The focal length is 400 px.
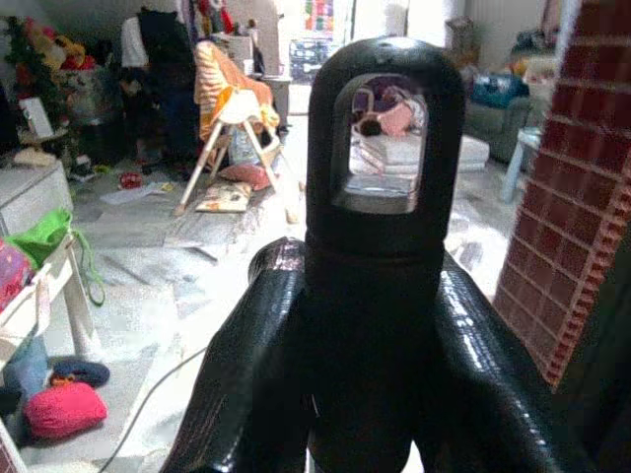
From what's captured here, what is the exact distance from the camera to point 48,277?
91.8 cm

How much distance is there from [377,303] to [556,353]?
65.9cm

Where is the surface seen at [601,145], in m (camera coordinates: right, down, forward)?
(0.366, -0.109, 0.506)

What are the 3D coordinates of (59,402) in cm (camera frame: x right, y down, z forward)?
(-61.3, 41.4, 97.0)

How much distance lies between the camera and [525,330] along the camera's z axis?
65.9cm

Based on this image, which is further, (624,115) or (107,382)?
(107,382)

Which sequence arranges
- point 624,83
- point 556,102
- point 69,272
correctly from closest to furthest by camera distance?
1. point 624,83
2. point 556,102
3. point 69,272

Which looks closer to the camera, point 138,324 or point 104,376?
point 104,376

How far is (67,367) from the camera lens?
1.10 m

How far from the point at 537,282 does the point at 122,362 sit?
1.12m

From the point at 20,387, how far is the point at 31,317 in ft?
0.92

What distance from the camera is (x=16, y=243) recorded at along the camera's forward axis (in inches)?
35.60

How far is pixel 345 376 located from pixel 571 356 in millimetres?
659

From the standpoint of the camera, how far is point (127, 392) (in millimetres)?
1090

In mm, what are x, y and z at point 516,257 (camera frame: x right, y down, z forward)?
(347, 45, 683)

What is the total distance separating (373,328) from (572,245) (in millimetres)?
607

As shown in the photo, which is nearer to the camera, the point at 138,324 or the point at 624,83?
the point at 624,83

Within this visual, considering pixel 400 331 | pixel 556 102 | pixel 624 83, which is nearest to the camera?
pixel 400 331

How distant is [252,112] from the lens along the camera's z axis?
6.445 feet

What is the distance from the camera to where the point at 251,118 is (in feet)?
6.53

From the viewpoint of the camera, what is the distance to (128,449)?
946 mm

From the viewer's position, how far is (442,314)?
6.6 centimetres

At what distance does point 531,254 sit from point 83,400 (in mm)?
1057
